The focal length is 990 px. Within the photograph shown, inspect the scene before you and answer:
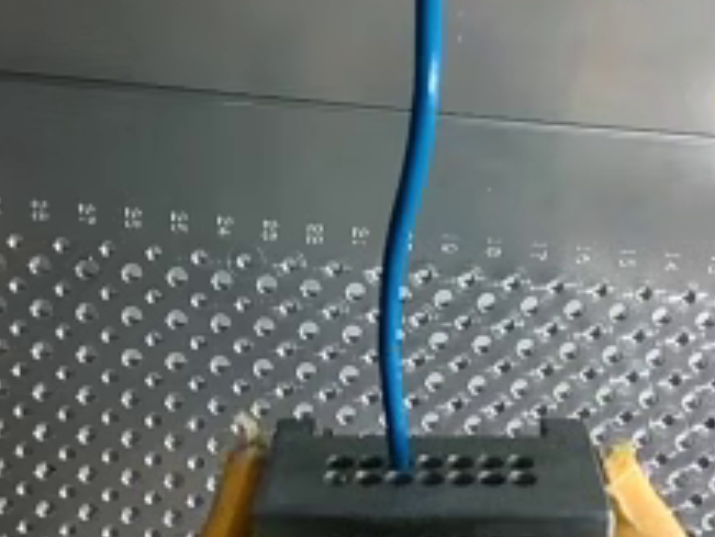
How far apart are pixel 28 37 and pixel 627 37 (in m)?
0.25

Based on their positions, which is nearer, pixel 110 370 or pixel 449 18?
pixel 449 18

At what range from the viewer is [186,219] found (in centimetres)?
44.3

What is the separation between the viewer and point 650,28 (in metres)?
0.41

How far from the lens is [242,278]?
0.45 m

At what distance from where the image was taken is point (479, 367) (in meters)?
0.45

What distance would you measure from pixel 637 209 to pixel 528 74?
7.6cm

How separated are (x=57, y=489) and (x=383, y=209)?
207mm

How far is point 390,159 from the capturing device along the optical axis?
1.417 ft

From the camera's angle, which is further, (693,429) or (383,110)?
(693,429)

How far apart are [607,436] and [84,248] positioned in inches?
10.01

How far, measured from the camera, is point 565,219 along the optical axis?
0.43 meters

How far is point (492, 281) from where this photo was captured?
1.452 feet

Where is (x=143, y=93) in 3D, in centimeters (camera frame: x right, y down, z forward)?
(-9.0, -7.3, 43.1)

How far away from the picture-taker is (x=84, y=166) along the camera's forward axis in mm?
439

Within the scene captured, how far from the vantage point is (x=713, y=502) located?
463 millimetres

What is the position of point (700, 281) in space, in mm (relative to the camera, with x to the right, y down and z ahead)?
(154, 6, 438)

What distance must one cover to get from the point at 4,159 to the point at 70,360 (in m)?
0.09

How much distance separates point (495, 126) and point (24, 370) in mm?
241

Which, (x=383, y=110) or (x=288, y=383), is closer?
(x=383, y=110)

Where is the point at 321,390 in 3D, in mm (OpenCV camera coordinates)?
(-17, 57, 459)
